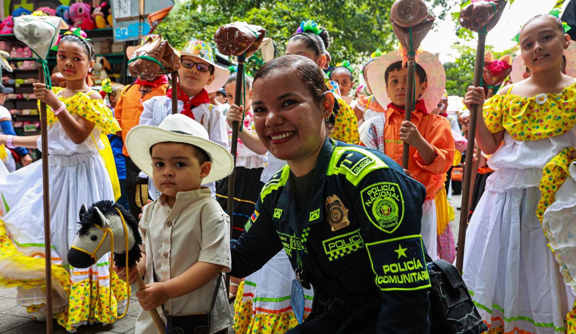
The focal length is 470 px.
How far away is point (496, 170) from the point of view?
3.30 m

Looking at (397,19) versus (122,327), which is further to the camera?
(122,327)

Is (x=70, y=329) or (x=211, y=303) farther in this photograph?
(x=70, y=329)

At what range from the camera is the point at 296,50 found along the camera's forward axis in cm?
338

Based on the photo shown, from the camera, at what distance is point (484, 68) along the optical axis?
415 cm

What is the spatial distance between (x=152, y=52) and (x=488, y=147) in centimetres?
226

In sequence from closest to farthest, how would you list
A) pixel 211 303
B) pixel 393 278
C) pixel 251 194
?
pixel 393 278 → pixel 211 303 → pixel 251 194

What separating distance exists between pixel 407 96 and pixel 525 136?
3.30 feet

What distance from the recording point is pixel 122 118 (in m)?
5.19

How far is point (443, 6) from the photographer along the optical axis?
49.3 feet

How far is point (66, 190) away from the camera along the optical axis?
3705mm

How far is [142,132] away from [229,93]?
11.5 feet

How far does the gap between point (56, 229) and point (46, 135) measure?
990 millimetres

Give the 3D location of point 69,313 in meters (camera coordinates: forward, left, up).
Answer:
(3.47, 1.60, -1.07)

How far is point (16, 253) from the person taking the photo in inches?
133

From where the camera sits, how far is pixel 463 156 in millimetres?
12453

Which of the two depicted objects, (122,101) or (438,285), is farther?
(122,101)

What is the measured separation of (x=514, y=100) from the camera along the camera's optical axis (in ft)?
10.3

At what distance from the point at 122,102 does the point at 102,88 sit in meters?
2.32

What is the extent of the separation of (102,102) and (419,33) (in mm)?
2497

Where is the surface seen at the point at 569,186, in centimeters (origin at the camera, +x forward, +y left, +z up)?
(287, -171, -12)

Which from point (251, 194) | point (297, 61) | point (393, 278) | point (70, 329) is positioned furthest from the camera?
point (251, 194)

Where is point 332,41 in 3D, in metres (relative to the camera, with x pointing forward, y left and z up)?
(15.05, -1.40, 3.98)
